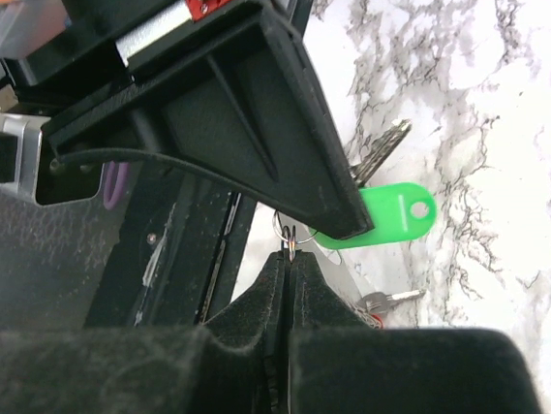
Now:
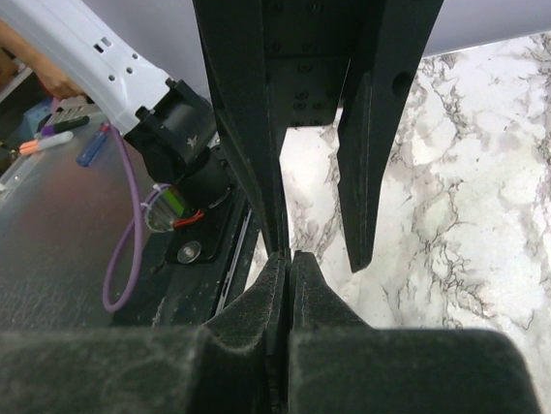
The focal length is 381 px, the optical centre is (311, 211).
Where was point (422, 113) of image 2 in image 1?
[469, 21]
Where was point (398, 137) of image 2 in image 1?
[436, 48]
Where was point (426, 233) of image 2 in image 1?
[449, 172]
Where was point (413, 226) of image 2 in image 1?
[436, 162]
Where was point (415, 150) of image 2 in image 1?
[454, 70]
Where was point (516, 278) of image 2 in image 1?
[531, 236]
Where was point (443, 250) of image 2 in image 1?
[463, 195]
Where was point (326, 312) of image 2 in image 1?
on the gripper
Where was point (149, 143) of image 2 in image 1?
moved
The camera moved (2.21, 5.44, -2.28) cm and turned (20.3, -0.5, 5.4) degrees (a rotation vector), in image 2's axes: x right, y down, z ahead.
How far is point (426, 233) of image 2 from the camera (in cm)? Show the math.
Same point in image 1: (449, 172)
Lens distortion: small
Without the rotation = (449, 172) rotated by (-20.3, 0.5, -5.4) degrees = (458, 295)
Shift in y = 295 - 233 = 62 px
Pixels from centre = 295 - 211 = 84 px
Depth = (focal length * move down - pixels from centre * move ahead) / shift = (381 * 5.44 - 84 * (-2.28)) / 62 = (2072.64 - (-191.52)) / 62 = 2264.16 / 62 = 36.5 cm
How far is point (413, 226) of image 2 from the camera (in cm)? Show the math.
Same point in image 1: (436, 162)
Lens distortion: small
Without the rotation = (436, 162) rotated by (-20.3, 0.5, -5.4) degrees = (443, 286)
Shift in y = 286 - 226 = 60 px
Pixels from centre = 286 - 211 = 75 px
Depth = (focal length * move down - pixels from centre * move ahead) / shift = (381 * 5.44 - 75 * (-2.28)) / 60 = (2072.64 - (-171)) / 60 = 2243.64 / 60 = 37.4 cm
